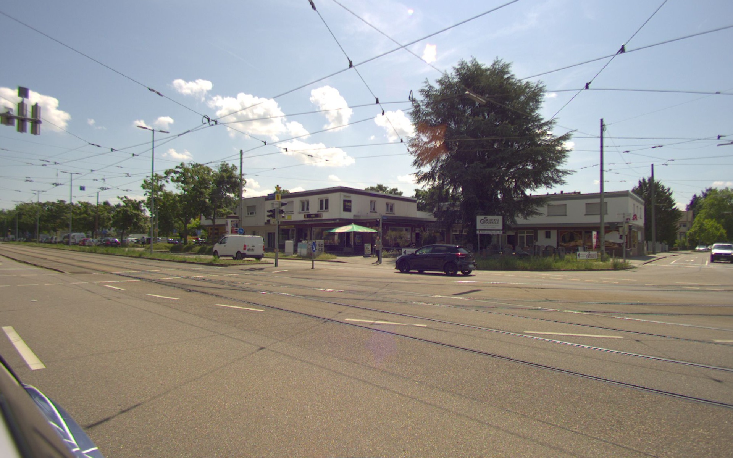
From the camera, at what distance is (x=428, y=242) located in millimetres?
37800

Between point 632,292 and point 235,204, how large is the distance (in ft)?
147

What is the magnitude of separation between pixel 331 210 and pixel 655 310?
33448 millimetres

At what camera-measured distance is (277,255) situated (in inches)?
1473

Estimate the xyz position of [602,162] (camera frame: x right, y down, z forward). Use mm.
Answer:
(19976, -5268, 31472)

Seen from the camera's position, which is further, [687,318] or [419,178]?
[419,178]

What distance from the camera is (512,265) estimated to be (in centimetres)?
2426

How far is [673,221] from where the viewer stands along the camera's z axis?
250 feet

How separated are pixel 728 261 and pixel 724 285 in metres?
31.1

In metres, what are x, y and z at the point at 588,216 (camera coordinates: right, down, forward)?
(25.84, -1.19, 43.30)

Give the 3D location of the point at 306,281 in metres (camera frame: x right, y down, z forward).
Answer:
(-2.12, 2.02, 14.86)

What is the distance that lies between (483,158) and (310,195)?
1892cm

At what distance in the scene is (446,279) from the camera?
15.8 meters

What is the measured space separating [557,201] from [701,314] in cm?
4073

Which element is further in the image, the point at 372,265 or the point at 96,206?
the point at 96,206

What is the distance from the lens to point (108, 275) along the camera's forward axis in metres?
16.7

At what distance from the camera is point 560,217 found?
45.2 m

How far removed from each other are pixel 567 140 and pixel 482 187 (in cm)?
819

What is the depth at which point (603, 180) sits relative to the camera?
103 feet

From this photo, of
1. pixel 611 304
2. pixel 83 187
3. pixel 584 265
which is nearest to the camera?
pixel 611 304

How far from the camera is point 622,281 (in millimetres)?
16161

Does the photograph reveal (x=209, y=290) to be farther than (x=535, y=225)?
No

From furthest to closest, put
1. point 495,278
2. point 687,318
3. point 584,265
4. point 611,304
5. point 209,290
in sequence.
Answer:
1. point 584,265
2. point 495,278
3. point 209,290
4. point 611,304
5. point 687,318
